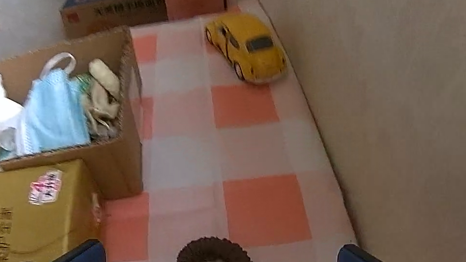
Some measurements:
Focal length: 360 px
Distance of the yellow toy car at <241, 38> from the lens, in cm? Around 32.9 cm.
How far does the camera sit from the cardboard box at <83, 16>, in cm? I'd estimate 94.0 cm.
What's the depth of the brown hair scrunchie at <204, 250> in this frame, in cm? 22.1 cm from the camera.
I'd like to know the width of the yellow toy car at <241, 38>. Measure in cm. Close to 5.1 cm.
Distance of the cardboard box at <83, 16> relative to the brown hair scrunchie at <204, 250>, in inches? Roughly 37.5 in in a straight line.
